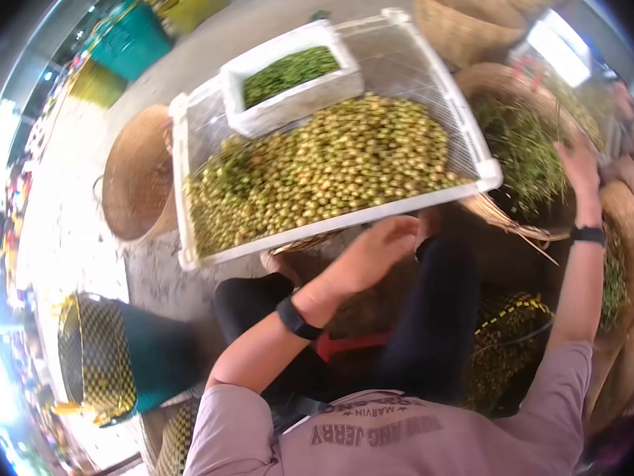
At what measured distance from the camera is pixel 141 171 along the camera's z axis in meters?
1.07

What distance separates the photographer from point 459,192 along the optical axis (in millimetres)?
444

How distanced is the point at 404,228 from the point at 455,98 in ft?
1.34

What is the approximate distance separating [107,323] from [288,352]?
0.87m

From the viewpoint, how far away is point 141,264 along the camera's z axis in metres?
1.39

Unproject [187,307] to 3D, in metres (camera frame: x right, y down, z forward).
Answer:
(-0.731, 0.382, 1.193)

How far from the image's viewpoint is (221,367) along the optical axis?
28.7 cm

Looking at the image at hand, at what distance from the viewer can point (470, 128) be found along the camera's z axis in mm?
435

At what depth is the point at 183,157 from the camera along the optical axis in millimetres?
659

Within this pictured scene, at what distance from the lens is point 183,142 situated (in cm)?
66.5

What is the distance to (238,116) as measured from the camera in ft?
1.69

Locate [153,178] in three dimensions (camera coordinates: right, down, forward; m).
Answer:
(-0.962, -0.362, 1.176)

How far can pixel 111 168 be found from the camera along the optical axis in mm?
895

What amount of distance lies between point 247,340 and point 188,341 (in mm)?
1189

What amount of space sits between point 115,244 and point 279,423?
6.516 ft

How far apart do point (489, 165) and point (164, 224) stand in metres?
1.00

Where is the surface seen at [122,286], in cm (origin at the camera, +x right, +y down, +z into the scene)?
(-153.4, 35.9, 143.3)

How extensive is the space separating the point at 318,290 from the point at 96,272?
246.6 centimetres
